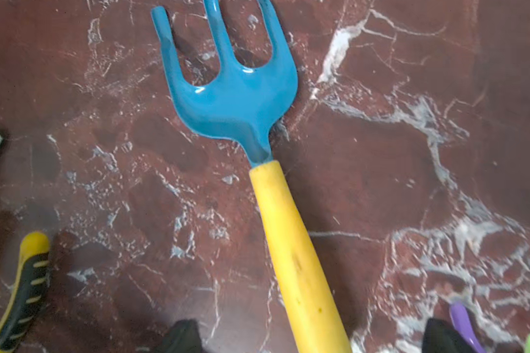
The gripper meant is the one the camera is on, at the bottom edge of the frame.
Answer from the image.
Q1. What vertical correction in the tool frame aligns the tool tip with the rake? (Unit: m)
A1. Up 0.008 m

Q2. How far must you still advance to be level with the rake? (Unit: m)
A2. 0.103 m

